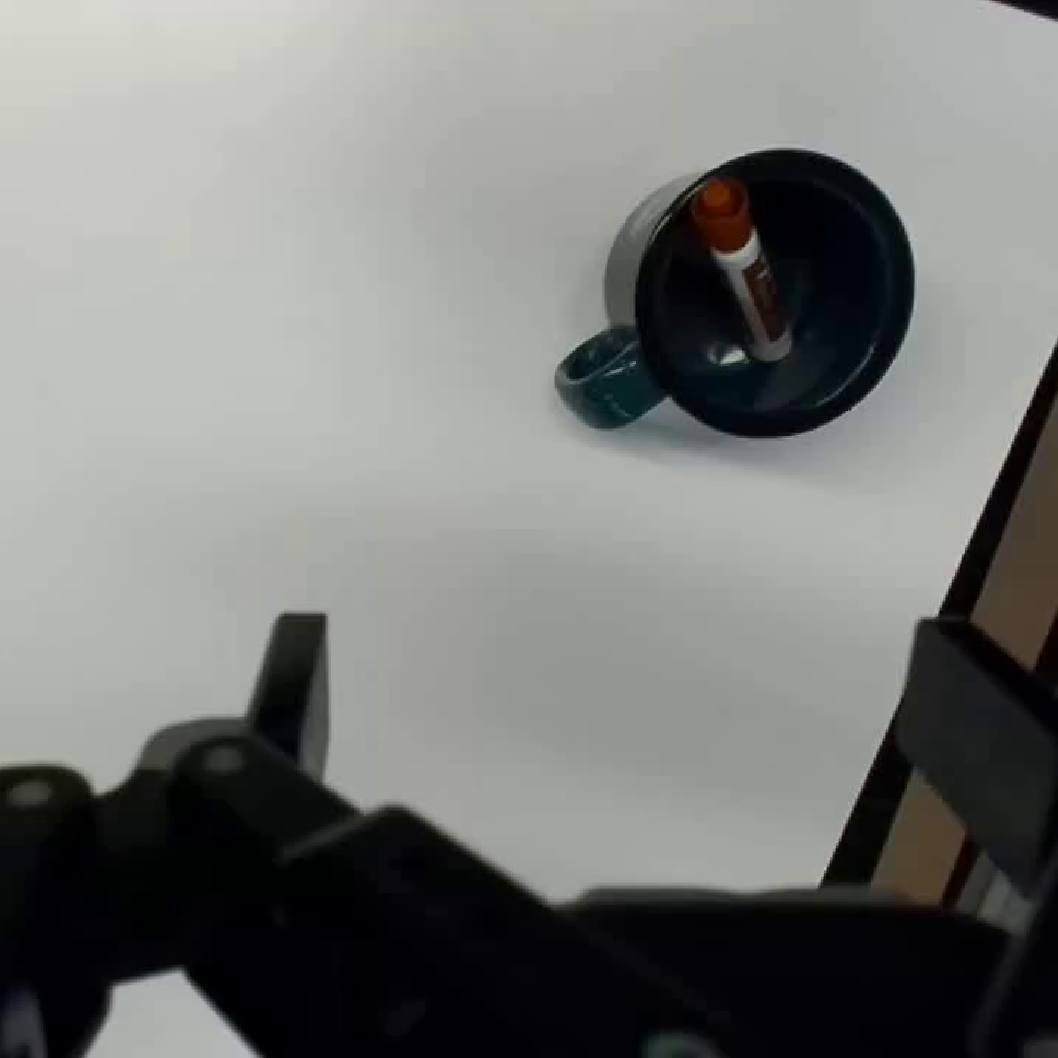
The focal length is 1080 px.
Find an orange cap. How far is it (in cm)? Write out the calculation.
Location: (717, 210)
Edges: (713, 179), (728, 251)
Apparent size = sqrt((728 - 713)^2 + (251 - 179)^2) = 74 px
Real size ≈ 2.6 cm
Depth = focal length * real size / apparent size = 1080 * 2.6 / 74 = 37.9 cm
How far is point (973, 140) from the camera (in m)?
0.461
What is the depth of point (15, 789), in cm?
10.6
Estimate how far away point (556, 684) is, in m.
0.535
